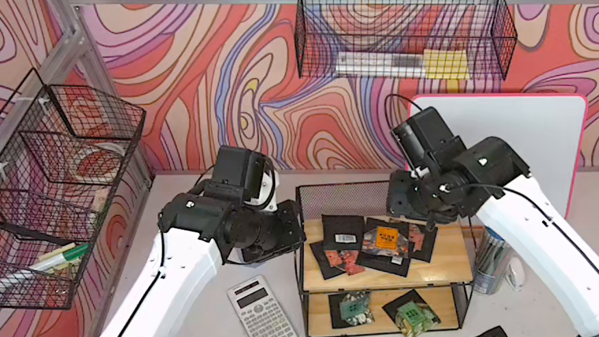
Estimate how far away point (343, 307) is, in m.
0.972
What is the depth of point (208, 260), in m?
0.535
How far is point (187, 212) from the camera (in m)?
0.553
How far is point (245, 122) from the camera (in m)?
1.158
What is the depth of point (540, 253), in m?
0.523
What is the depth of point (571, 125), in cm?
97.2
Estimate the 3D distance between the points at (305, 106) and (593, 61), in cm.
61.9
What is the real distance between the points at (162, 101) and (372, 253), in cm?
61.4
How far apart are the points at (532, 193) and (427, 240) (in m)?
0.352
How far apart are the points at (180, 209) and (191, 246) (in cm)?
5.6
